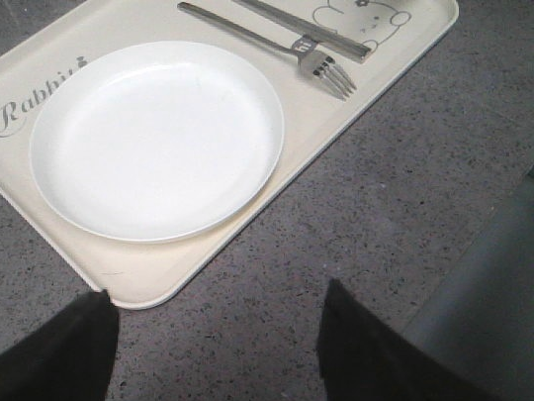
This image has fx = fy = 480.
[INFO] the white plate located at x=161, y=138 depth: 367 mm
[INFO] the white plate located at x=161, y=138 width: 182 mm
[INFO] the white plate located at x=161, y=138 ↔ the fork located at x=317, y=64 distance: 132 mm
